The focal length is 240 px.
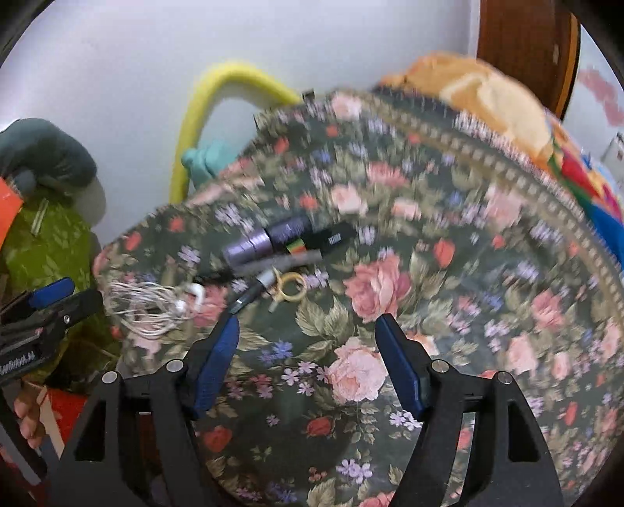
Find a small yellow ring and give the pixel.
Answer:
(291,287)

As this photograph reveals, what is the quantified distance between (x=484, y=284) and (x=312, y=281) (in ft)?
0.586

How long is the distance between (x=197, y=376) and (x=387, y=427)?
0.164 m

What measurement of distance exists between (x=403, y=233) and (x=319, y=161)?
14.2 centimetres

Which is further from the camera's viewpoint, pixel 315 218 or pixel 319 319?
pixel 315 218

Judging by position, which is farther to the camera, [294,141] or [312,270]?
[294,141]

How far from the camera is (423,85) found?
32.2 cm

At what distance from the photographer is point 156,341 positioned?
18.7 centimetres

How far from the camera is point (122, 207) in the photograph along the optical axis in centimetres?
72.6

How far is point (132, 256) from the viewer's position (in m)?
0.260

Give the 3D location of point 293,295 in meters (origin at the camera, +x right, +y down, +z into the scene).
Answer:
(-0.009, 0.031, 0.200)

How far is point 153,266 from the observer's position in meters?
0.248

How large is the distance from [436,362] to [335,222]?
202mm

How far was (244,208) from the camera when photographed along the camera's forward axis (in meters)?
0.252

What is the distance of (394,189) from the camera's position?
27.6 centimetres

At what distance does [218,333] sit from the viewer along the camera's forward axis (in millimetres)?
90

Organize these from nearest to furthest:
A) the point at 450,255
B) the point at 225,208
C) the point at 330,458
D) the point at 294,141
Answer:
the point at 330,458
the point at 450,255
the point at 225,208
the point at 294,141

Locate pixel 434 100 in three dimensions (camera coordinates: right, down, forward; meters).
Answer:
(0.222, -0.267, 0.300)
